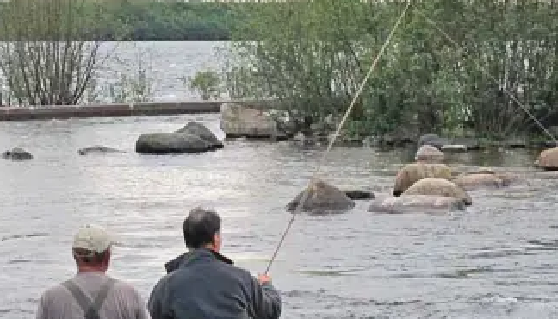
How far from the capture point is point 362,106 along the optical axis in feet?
126

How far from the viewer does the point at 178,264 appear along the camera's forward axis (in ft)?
33.1

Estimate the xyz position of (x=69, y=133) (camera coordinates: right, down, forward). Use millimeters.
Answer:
(-4387, -542, 40313)

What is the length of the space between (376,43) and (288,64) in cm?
238

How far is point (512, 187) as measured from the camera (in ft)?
91.1

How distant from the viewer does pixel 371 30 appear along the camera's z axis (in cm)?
3844

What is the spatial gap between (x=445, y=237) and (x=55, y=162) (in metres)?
12.4

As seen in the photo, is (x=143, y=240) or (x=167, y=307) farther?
(x=143, y=240)

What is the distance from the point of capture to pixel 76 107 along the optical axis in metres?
45.6

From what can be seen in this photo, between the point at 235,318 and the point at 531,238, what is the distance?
1204cm

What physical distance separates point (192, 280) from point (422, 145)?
25.1 meters

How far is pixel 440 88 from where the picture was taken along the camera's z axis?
36.1 metres

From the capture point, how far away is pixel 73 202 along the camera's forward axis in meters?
26.2

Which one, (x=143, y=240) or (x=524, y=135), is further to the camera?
(x=524, y=135)

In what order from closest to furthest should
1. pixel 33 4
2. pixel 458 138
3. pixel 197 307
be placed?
pixel 197 307 < pixel 458 138 < pixel 33 4

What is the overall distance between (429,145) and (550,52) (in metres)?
3.69

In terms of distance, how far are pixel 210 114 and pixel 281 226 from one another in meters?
25.0

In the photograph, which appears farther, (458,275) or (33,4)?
(33,4)

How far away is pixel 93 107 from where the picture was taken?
46.0 m

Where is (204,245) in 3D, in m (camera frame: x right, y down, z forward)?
(-0.39, 0.45, 9.99)

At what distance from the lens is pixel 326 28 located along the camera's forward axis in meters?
39.0

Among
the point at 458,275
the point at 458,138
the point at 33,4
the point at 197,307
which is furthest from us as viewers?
the point at 33,4

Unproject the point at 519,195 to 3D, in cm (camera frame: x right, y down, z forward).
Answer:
(330, 50, 2649)
